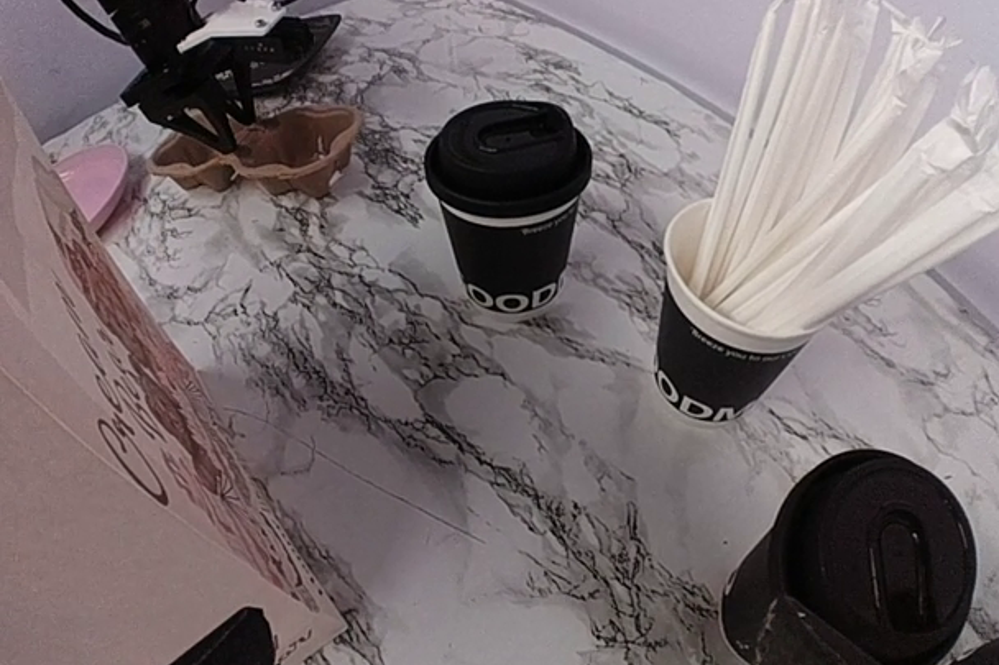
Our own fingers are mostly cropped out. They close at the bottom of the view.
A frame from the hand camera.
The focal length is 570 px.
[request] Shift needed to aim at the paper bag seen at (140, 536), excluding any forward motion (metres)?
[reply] 0.090 meters left and 0.001 meters up.
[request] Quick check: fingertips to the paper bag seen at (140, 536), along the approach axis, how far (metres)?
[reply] It's 0.020 meters.
